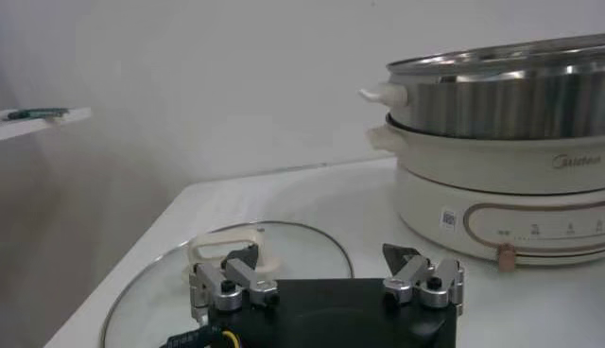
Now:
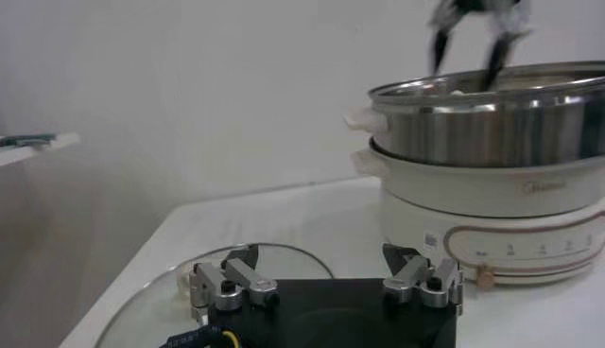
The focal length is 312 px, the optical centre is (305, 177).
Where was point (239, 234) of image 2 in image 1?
[252, 211]
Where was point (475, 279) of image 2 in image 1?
[496, 259]
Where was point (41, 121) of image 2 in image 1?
[54, 97]
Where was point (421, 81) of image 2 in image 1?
[443, 57]
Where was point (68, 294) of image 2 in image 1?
[84, 269]
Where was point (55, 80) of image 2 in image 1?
[67, 56]
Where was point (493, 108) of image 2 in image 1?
[523, 75]
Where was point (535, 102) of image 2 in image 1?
[570, 68]
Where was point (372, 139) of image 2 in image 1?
[389, 115]
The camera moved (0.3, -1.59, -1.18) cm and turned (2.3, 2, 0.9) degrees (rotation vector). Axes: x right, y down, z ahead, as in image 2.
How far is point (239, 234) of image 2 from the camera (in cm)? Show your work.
Same point in image 1: (252, 211)
Lens distortion: small
Without the rotation = (252, 211) rotated by (-2.3, -2, -0.9) degrees = (241, 225)
Disparity in y = 225 − 234 = -9 px, too small to triangulate
Estimated depth ≈ 55.4 cm
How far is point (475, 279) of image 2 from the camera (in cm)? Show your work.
Same point in image 1: (496, 259)
Lens distortion: small
Without the rotation = (496, 259) rotated by (-2.3, -2, -0.9) degrees = (485, 268)
Disparity in y = 268 − 279 = -11 px
Pixels from centre = 268 − 177 = 91 px
Depth = (focal length × move down − pixels from centre × move ahead) ÷ disparity = (312 × (-1.59) − 91 × (-1.18)) ÷ (-11) = (-496.08 − (-107.38)) ÷ (-11) = -388.7 ÷ (-11) = 35.3 cm
